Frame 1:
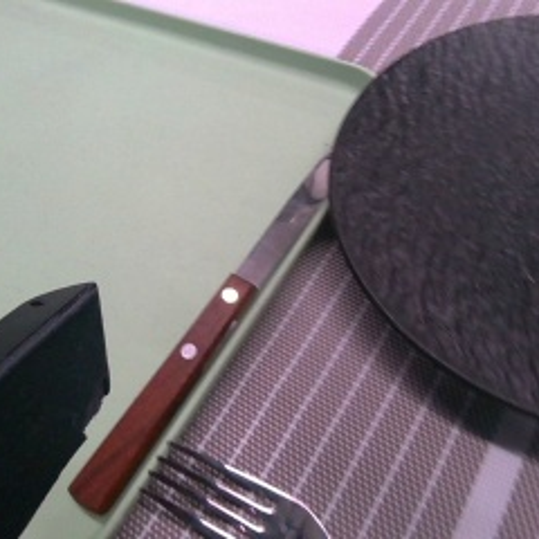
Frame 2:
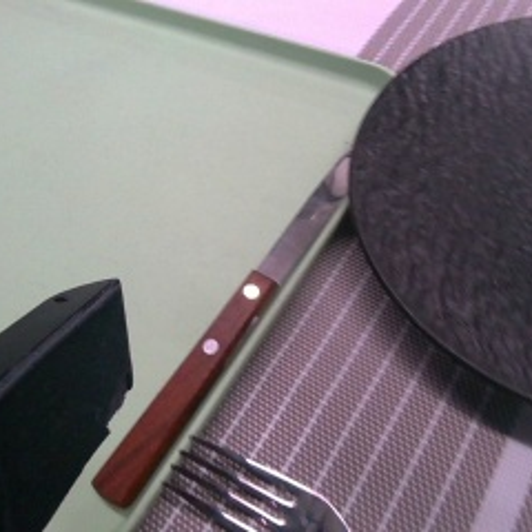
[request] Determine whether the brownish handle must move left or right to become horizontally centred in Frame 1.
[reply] right
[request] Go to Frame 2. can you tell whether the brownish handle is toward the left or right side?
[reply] left
